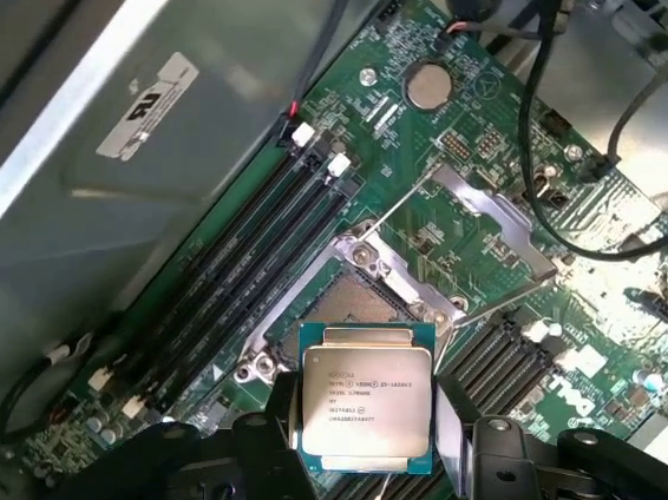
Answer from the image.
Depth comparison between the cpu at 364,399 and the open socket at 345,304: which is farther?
The open socket.
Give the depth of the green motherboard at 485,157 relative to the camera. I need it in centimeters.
21.9 centimeters.
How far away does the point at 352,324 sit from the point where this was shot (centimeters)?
15.1 centimeters.
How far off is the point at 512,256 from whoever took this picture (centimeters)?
22.1 centimeters.
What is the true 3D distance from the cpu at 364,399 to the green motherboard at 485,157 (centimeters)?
13.4 centimeters.
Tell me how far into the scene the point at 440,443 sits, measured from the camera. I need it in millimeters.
136 millimeters.
